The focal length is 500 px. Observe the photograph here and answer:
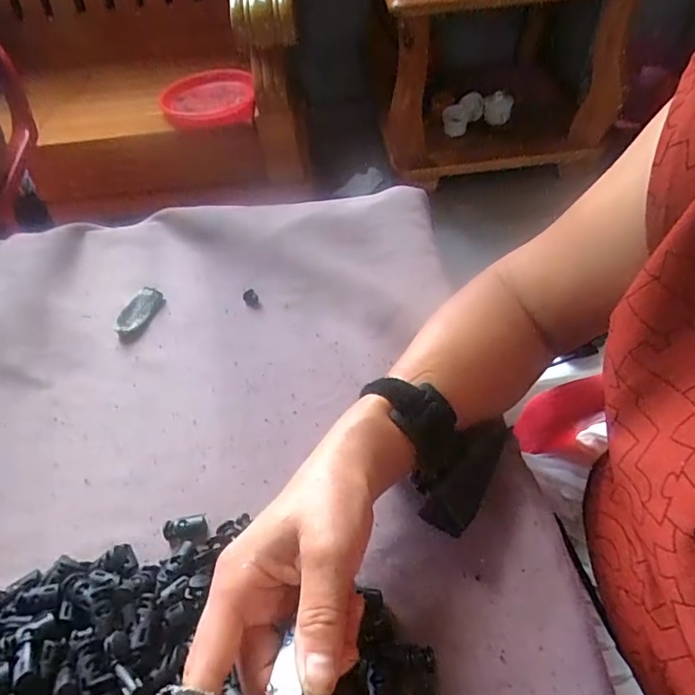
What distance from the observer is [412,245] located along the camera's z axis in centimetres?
51.9

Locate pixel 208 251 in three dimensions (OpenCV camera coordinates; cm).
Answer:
(-14.5, -10.0, 52.2)

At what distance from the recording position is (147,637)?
0.27m

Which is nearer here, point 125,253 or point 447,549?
point 447,549

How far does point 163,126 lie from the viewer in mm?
1251

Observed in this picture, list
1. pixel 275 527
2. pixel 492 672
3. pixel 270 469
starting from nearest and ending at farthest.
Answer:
1. pixel 275 527
2. pixel 492 672
3. pixel 270 469

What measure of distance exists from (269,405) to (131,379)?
12.8cm

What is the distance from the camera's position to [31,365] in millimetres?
445

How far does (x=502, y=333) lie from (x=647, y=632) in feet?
0.63

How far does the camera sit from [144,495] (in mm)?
365

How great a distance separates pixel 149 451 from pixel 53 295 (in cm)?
22.0

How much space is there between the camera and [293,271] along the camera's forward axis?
48.7 cm

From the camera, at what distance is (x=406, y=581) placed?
314 mm

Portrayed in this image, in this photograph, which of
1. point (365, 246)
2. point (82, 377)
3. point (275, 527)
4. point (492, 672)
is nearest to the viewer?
point (275, 527)

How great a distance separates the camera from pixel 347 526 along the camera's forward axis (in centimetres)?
24.0

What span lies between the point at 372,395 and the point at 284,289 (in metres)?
0.21

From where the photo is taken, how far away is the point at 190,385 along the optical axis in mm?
425

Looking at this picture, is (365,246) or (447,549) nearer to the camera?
(447,549)

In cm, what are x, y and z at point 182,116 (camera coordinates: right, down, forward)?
(-39.3, -55.1, 118.8)

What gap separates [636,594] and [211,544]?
259 millimetres

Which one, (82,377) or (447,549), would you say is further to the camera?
(82,377)

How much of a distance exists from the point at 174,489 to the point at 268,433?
7.9 cm

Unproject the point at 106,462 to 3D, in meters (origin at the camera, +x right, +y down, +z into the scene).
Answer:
(-0.185, 0.089, 0.383)
